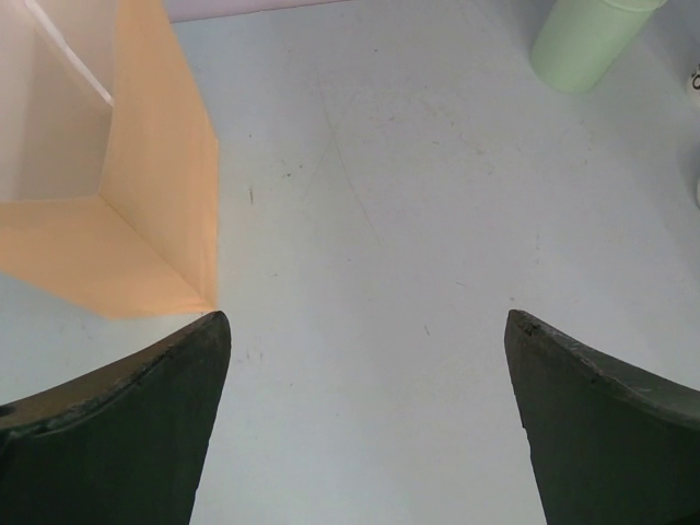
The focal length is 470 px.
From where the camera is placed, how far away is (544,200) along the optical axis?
1.835 feet

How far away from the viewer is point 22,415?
74 mm

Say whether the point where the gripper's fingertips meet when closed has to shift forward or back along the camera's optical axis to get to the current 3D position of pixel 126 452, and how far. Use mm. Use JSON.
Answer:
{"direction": "back", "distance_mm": 61}

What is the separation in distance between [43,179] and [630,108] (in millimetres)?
674

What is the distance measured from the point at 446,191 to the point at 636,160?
0.256 metres

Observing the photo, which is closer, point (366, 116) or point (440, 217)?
point (440, 217)

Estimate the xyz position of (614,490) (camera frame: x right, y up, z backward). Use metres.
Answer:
(0.047, -0.041, -0.081)

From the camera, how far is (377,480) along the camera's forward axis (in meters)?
0.458

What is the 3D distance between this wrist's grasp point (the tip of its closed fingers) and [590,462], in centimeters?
7.6

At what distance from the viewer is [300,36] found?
0.623 m

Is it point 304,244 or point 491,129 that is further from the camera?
point 491,129

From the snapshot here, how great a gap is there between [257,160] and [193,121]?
0.406 feet

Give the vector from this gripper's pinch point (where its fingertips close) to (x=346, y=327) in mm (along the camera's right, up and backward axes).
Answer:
(-9, -51, -355)

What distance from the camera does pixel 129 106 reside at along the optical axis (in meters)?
0.286

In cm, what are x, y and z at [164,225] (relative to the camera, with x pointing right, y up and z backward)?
(-13.4, 2.7, -34.6)

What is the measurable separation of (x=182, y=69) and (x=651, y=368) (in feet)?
1.854

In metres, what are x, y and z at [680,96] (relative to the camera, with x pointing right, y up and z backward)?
(0.453, 0.227, -0.617)

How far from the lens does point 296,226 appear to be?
53.8cm

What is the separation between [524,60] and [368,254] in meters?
0.354

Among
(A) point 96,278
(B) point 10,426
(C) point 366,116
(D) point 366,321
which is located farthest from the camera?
(C) point 366,116

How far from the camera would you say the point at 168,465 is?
0.105m

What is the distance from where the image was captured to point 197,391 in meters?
0.122

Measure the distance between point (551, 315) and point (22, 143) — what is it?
20.44 inches

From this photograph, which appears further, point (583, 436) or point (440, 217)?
point (440, 217)

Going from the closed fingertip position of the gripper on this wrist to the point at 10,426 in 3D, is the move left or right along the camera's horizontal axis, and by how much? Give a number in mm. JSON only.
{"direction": "left", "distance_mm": 51}

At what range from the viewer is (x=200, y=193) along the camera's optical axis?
46.3 cm

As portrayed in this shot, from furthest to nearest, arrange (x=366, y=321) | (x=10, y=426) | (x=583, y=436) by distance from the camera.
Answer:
(x=366, y=321) > (x=583, y=436) > (x=10, y=426)
